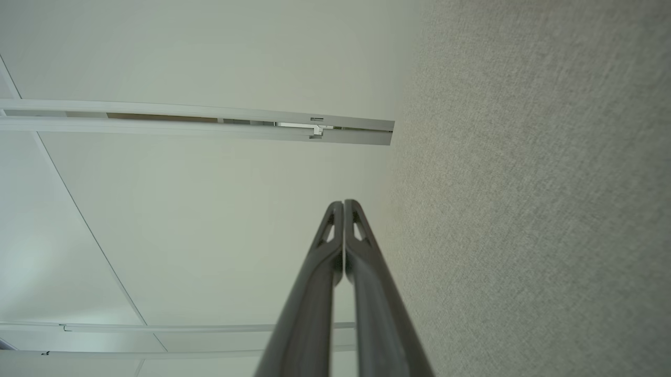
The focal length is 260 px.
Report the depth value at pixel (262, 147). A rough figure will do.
around 0.75 m
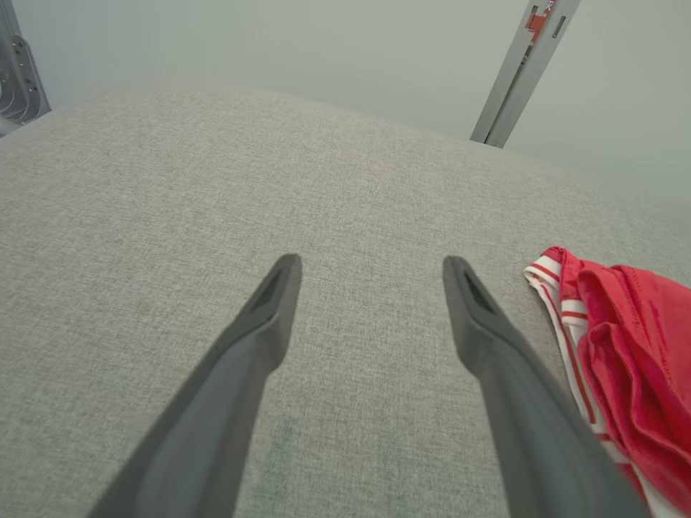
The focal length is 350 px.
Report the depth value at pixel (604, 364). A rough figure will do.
around 0.17 m
